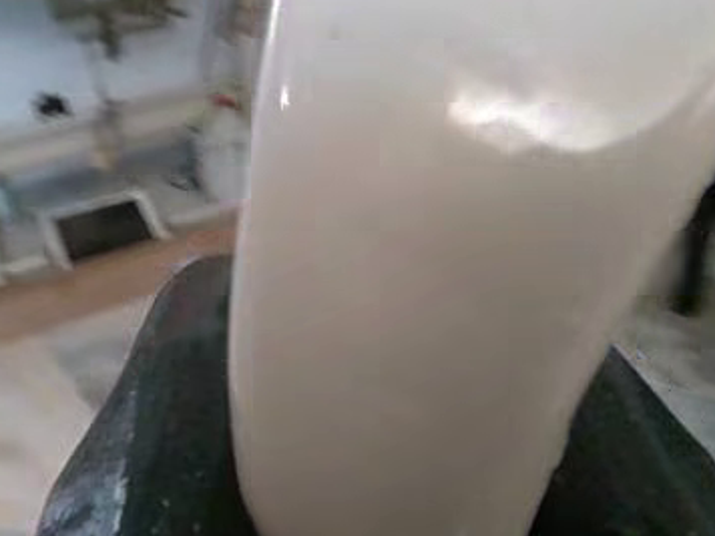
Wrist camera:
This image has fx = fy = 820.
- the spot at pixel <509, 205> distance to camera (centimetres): 6.4
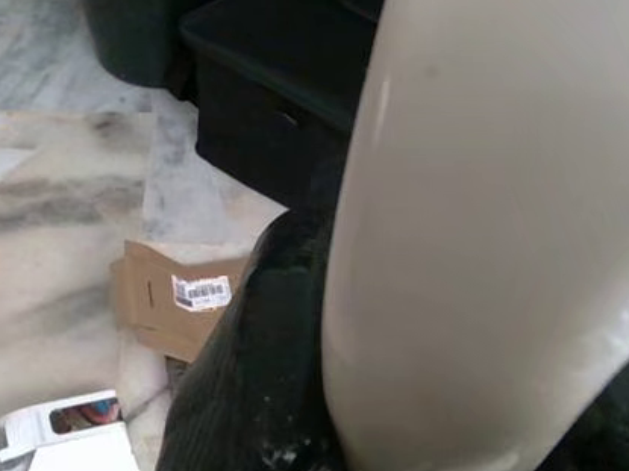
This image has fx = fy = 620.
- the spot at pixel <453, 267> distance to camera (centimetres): 7.1
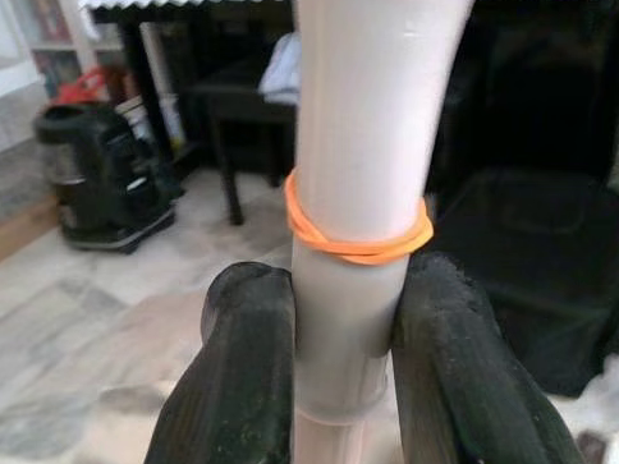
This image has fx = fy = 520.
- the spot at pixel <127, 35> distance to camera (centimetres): 148.3
